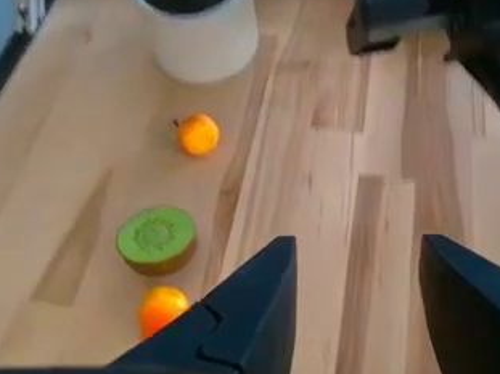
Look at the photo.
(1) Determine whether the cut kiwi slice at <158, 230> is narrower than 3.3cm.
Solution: Nope.
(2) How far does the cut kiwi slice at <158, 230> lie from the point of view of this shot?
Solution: About 35.3cm.
